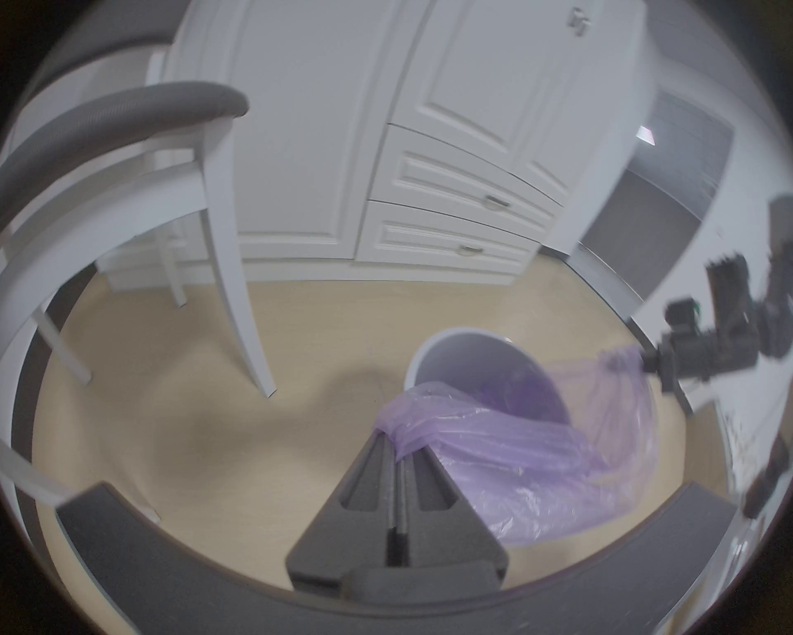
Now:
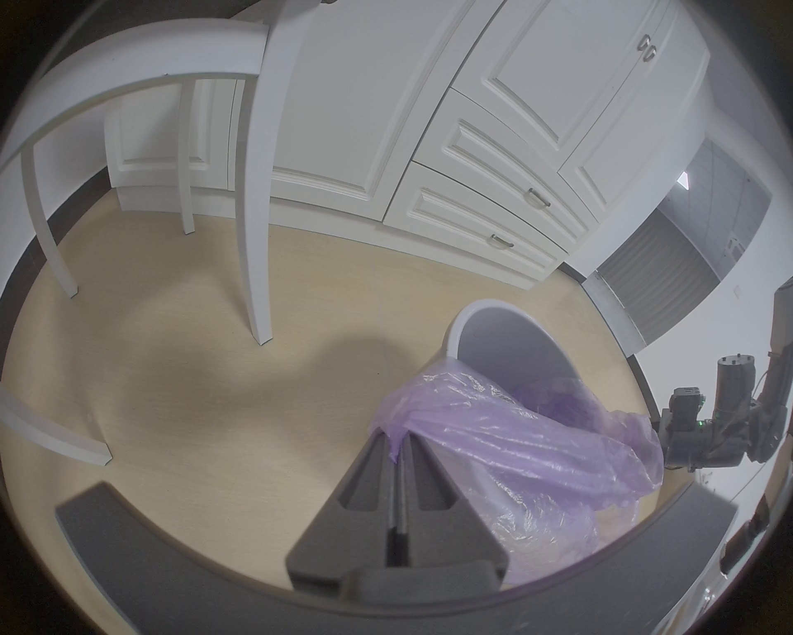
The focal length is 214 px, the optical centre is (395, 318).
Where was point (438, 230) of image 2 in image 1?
[408, 254]
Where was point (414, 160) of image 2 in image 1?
[371, 199]
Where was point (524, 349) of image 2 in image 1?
[493, 361]
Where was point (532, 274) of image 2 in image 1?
[509, 270]
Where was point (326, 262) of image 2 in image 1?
[312, 308]
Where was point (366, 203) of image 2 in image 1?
[336, 246]
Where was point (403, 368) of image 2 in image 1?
[397, 392]
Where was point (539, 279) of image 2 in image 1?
[518, 272]
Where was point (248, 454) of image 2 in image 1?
[276, 492]
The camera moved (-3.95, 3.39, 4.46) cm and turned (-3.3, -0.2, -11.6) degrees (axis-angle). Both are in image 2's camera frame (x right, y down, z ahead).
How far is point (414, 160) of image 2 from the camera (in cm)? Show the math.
Same point in image 1: (371, 199)
Lens distortion: too large to triangulate
Estimated depth ≈ 42.0 cm
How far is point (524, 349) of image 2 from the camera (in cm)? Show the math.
Same point in image 1: (493, 361)
Lens distortion: too large to triangulate
Estimated depth ≈ 26.1 cm
